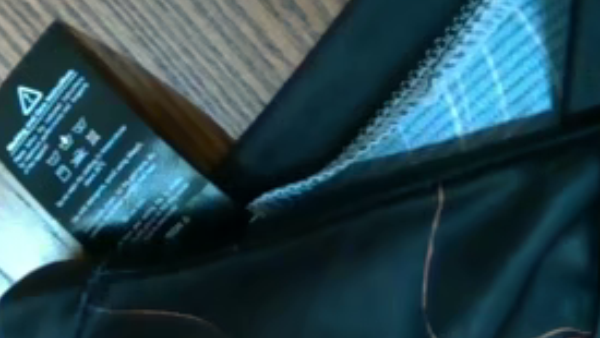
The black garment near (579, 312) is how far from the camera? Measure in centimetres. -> 13 cm.
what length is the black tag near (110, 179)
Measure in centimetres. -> 5 cm.
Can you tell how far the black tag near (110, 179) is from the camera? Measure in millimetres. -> 140 mm.
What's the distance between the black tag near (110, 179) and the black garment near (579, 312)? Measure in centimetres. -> 9 cm.
